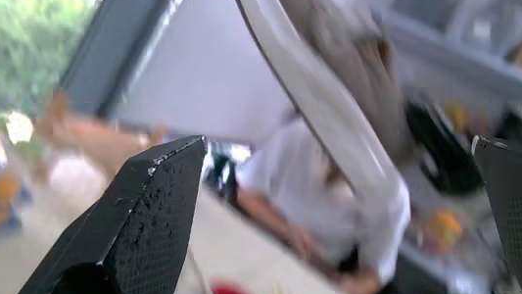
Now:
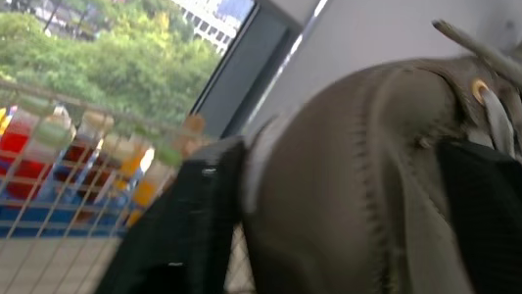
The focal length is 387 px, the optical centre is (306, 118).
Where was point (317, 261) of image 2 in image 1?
moved
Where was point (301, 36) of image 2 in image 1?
out of view
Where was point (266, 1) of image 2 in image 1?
out of view
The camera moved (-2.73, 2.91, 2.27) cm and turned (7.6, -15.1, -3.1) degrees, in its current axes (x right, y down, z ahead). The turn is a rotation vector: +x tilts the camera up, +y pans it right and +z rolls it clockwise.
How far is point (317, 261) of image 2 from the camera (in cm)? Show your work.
In image 1: it moved, so can't triangulate
Estimated depth ≈ 7.2 cm
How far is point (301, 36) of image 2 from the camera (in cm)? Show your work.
In image 1: out of view, so can't triangulate
Estimated depth ≈ 106.7 cm
